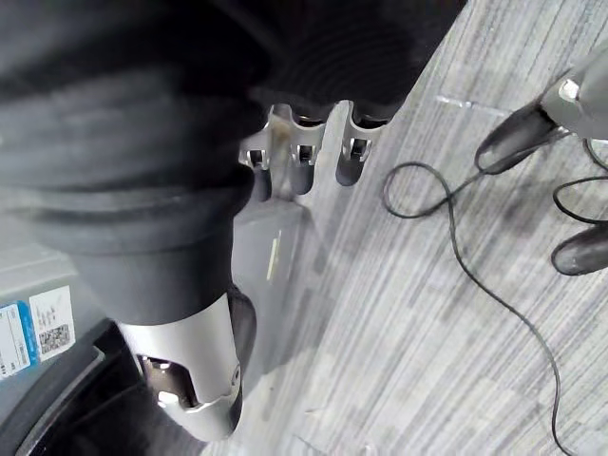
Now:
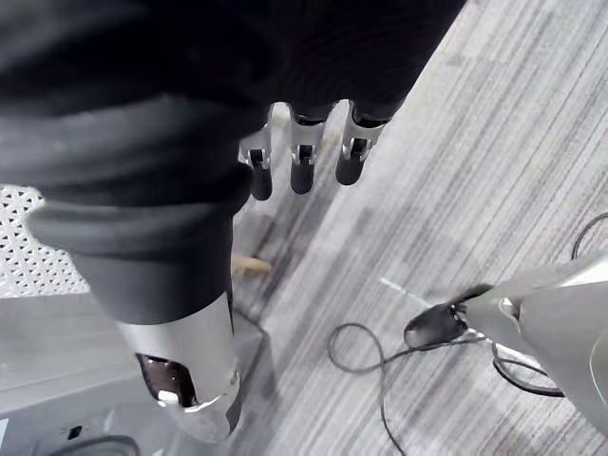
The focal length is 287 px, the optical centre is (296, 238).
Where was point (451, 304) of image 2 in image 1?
[537, 102]
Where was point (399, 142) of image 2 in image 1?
out of view
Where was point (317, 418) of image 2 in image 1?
[379, 275]
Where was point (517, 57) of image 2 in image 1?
out of view
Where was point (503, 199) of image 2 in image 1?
out of view
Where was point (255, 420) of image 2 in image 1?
[312, 296]
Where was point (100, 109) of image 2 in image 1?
on the gripper
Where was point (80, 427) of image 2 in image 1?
hidden
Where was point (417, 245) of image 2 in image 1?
[480, 38]
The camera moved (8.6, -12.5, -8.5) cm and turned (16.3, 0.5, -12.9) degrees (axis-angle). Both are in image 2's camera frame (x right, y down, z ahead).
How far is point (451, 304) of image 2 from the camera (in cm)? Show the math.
Same point in image 1: (537, 102)
Lens distortion: small
Without the rotation = (537, 102) rotated by (-16.3, -0.5, 12.9) degrees = (532, 243)
Shift in x = 532 - 451 = 81 px
Pixels from centre = 532 - 296 = 236 px
Depth = (focal length × move right - pixels from centre × move ahead) / shift = (287 × 8.6 - 236 × (-8.5)) / 81 = (2468.2 - (-2006)) / 81 = 4474.2 / 81 = 55.2 cm
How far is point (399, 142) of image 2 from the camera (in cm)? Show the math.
Same point in image 1: out of view, so can't triangulate
Depth by eye ≈ 65.4 cm
